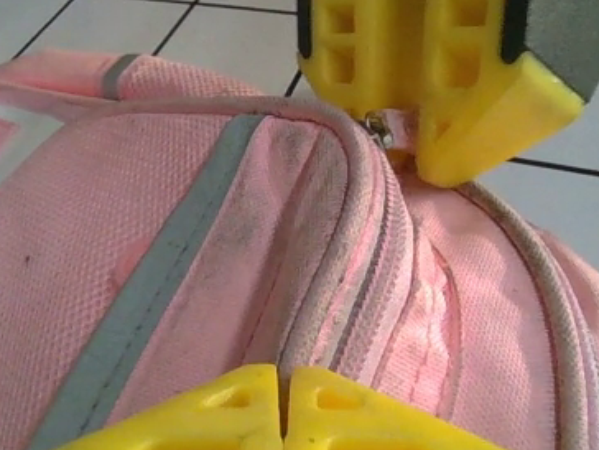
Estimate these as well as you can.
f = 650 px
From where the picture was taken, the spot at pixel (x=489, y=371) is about 12.4 cm away.
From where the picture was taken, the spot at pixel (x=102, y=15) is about 44.8 cm away.
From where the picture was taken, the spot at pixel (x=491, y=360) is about 12.5 cm away.
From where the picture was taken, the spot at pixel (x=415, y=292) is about 12.3 cm away.
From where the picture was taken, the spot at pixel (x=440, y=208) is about 15.2 cm away.
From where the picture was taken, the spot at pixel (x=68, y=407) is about 13.1 cm away.
